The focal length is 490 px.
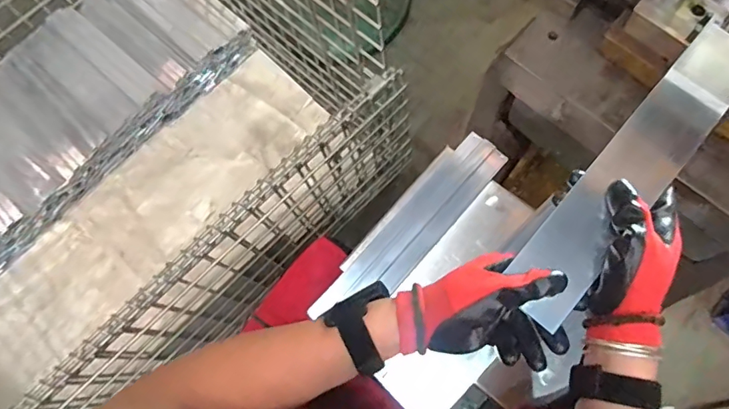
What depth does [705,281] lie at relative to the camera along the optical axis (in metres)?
0.67

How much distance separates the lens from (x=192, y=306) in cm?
81.2

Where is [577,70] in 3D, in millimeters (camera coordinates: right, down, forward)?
(233, -145, 522)

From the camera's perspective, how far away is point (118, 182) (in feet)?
3.79

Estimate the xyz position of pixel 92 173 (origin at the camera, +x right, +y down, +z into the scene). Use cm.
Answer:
(-58.5, -6.4, 112.8)

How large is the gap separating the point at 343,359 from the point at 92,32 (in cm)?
123.8

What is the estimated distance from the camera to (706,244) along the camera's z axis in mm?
528

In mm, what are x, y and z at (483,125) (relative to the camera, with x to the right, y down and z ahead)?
(197, -127, 787)

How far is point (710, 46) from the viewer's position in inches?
17.08

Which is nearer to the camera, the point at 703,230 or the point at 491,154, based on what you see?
the point at 703,230

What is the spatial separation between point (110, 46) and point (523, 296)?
1.36m

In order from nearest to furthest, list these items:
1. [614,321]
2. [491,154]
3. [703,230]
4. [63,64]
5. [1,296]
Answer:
1. [614,321]
2. [703,230]
3. [491,154]
4. [1,296]
5. [63,64]

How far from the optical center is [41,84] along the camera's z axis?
129.2cm

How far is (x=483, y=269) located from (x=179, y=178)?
90.3cm

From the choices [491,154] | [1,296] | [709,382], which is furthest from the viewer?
[1,296]

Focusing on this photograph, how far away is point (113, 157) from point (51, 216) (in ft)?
0.57

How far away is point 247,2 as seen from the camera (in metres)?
1.07

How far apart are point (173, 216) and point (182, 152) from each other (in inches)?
5.81

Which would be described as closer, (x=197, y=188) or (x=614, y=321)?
(x=614, y=321)

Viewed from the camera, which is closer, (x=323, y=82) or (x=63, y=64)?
(x=323, y=82)

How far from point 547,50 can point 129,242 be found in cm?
94.4

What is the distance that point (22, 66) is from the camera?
3.973 feet

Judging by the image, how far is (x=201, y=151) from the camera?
1.15m
